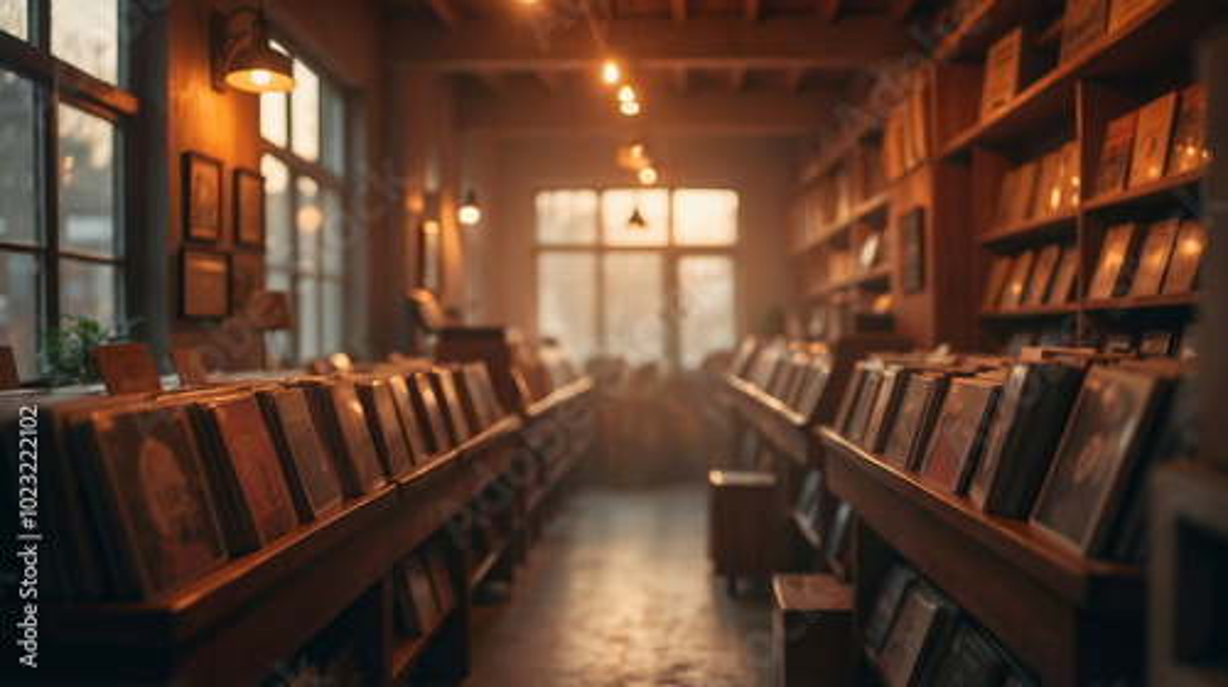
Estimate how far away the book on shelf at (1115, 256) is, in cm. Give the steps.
Endpoints: (1127, 222), (1103, 299)
Real size ≈ 28.1 cm
Size in pixels = sqrt((1127 - 1103)^2 + (299 - 222)^2) = 81 px
Focal length ≈ 860 px
Depth = focal length * real size / size in pixels = 860 * 28.1 / 81 = 298.3 cm
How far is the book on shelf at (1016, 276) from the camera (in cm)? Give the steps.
Endpoints: (1027, 250), (1007, 310)
Real size ≈ 29.1 cm
Size in pixels = sqrt((1027 - 1007)^2 + (310 - 250)^2) = 63 px
Depth = focal length * real size / size in pixels = 860 * 29.1 / 63 = 397.2 cm
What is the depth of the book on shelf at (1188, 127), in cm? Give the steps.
Endpoints: (1197, 83), (1187, 171)
Real size ≈ 26.9 cm
Size in pixels = sqrt((1197 - 1187)^2 + (171 - 83)^2) = 89 px
Depth = focal length * real size / size in pixels = 860 * 26.9 / 89 = 259.9 cm
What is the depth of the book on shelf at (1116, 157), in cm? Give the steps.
Endpoints: (1125, 114), (1109, 191)
Real size ≈ 27.7 cm
Size in pixels = sqrt((1125 - 1109)^2 + (191 - 114)^2) = 79 px
Depth = focal length * real size / size in pixels = 860 * 27.7 / 79 = 301.5 cm
